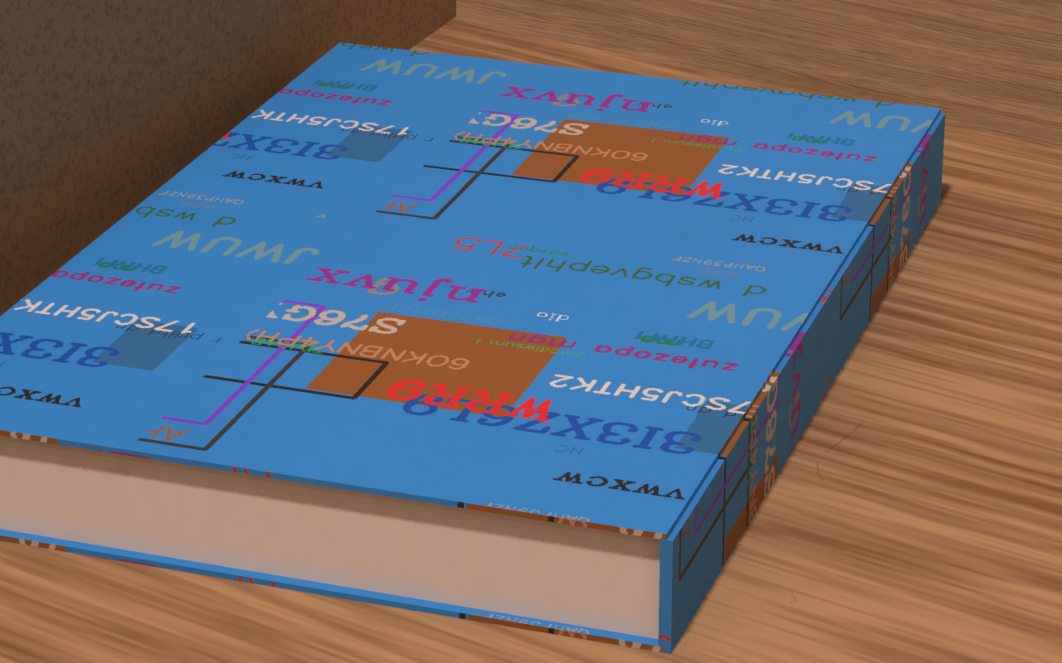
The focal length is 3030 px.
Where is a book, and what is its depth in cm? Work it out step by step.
Position in the image: (464, 338)
Edges: (26, 295), (831, 383)
Apparent size = sqrt((831 - 26)^2 + (383 - 295)^2) = 810 px
Real size ≈ 14.3 cm
Depth = focal length * real size / apparent size = 3030 * 14.3 / 810 = 53.5 cm
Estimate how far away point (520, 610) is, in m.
0.47
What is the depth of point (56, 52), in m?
0.57
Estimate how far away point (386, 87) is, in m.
0.63
